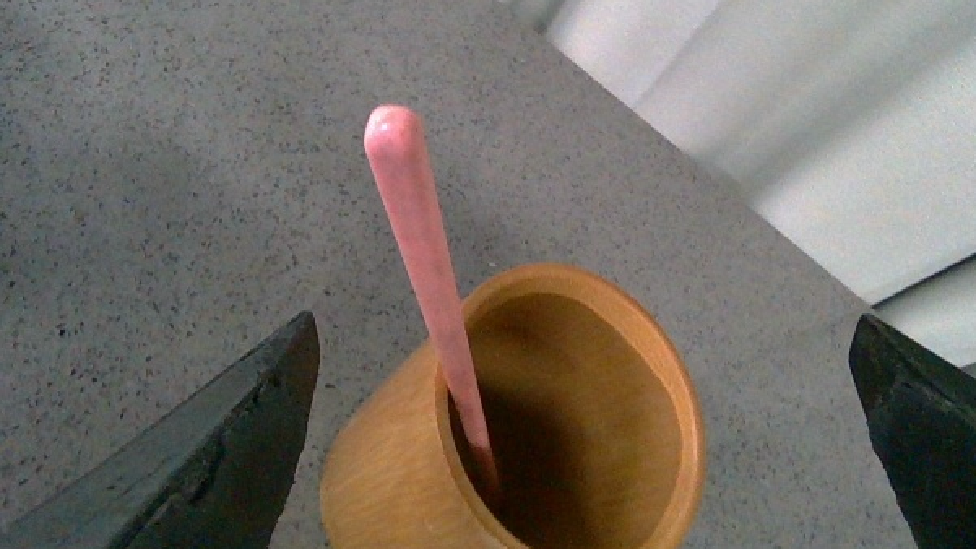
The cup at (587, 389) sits twelve centimetres from the gripper's fingertips.
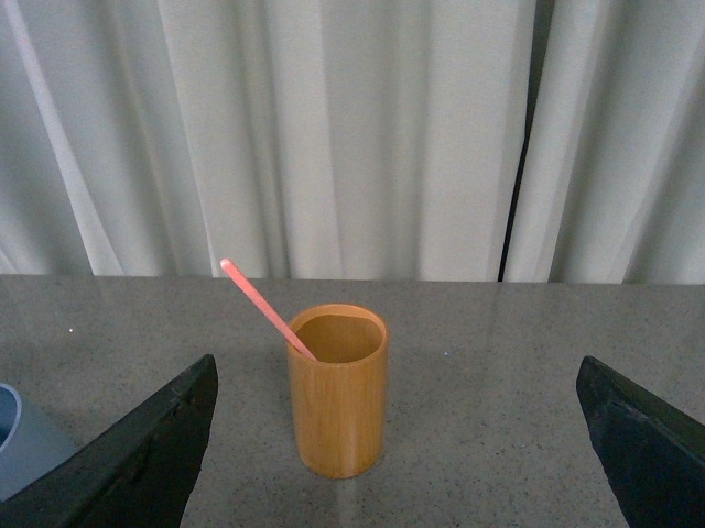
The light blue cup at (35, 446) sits thirty-three centimetres from the gripper's fingertips.
